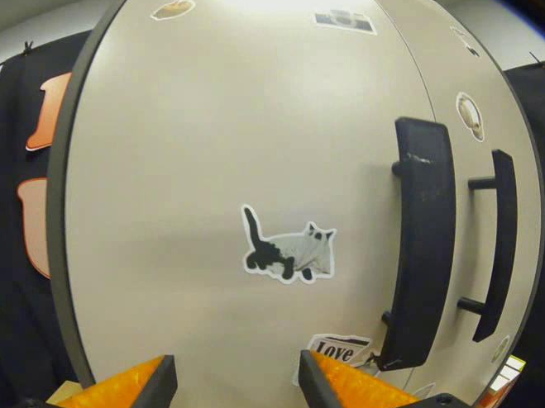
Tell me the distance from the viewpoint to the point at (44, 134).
Roughly 20.2 inches from the viewpoint.
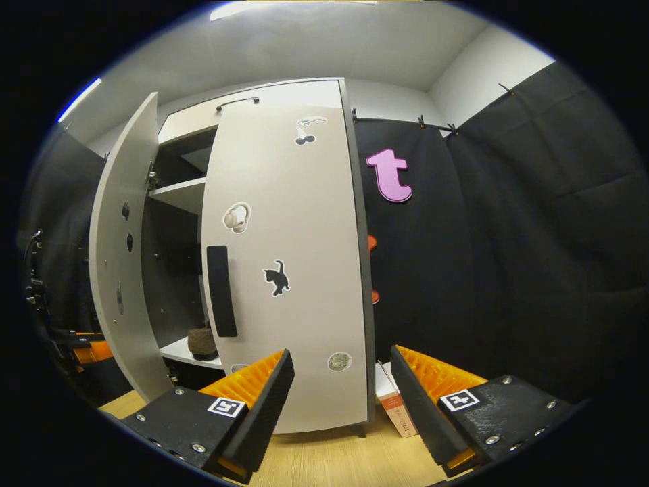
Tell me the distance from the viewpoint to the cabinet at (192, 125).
Roughly 16.7 inches from the viewpoint.
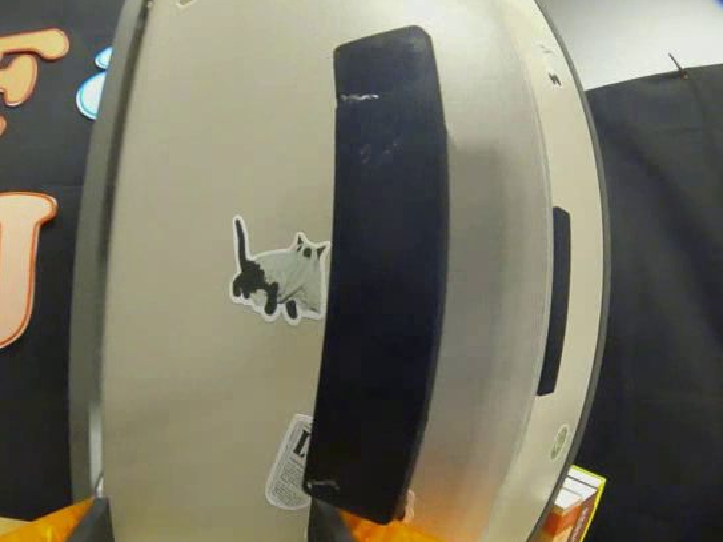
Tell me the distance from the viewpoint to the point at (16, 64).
Roughly 20.8 inches from the viewpoint.
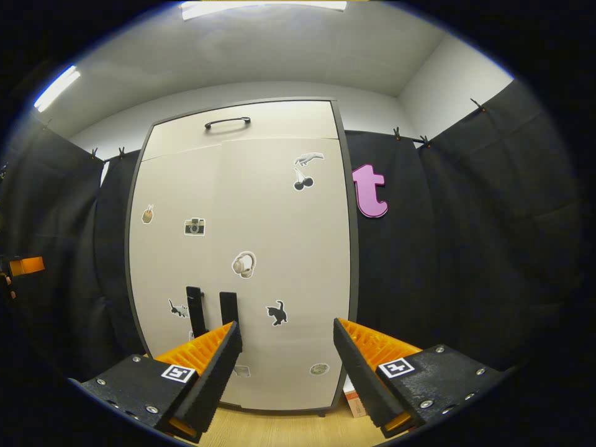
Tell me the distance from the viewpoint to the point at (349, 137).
Roughly 38.0 inches from the viewpoint.
